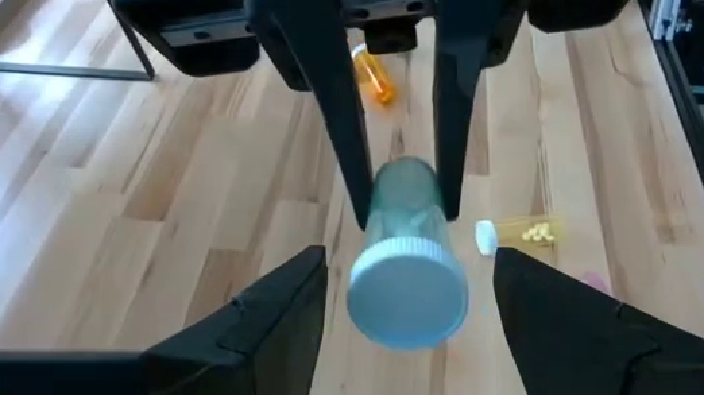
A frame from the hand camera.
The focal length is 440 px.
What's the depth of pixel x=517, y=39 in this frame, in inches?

approx. 17.9 in

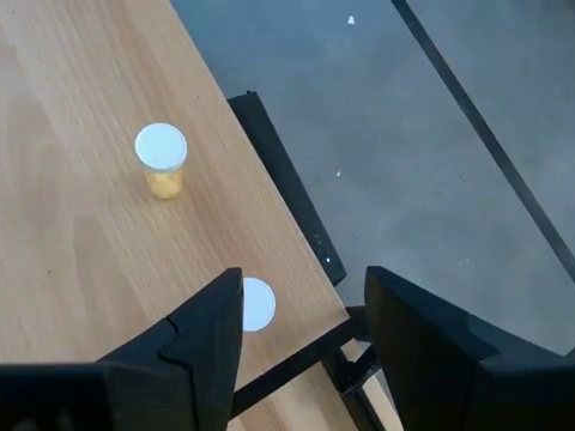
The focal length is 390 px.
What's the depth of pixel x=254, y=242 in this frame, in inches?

approx. 10.5 in

